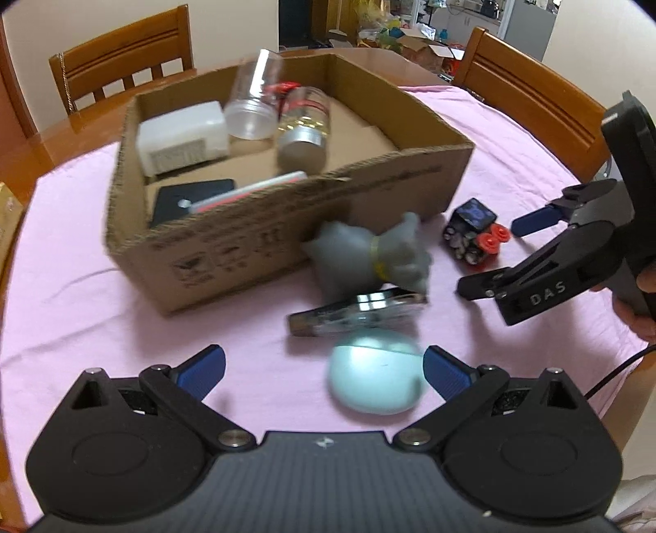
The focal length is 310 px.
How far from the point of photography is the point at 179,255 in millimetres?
150

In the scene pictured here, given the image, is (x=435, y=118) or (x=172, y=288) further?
(x=435, y=118)

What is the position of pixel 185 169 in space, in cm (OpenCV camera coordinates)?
(-12.7, -9.8, 24.8)

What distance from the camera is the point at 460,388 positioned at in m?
0.10

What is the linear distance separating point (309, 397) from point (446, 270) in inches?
5.56

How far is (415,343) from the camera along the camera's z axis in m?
0.18

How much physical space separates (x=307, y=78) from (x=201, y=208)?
0.843 ft

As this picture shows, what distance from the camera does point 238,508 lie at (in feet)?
0.13

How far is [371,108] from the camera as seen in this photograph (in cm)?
29.7

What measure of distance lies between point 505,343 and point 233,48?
2.17m

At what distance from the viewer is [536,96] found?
1.337 ft

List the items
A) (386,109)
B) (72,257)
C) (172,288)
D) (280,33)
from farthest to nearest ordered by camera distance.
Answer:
(280,33) > (386,109) > (72,257) > (172,288)

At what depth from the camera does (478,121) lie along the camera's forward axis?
0.38 metres

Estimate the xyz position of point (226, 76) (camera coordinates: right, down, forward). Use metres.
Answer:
(-0.113, -0.230, 0.284)

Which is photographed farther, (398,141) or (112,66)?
(112,66)

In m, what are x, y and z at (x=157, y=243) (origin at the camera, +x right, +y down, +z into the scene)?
(-0.083, -0.016, 0.136)

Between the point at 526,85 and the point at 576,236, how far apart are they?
1.700 ft

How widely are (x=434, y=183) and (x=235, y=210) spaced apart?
0.15 metres

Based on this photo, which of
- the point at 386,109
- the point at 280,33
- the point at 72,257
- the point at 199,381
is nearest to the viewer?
the point at 199,381

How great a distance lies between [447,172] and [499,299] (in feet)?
0.35

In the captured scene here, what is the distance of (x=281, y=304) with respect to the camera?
0.667ft

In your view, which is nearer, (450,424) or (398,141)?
(450,424)

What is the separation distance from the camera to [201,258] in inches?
6.32
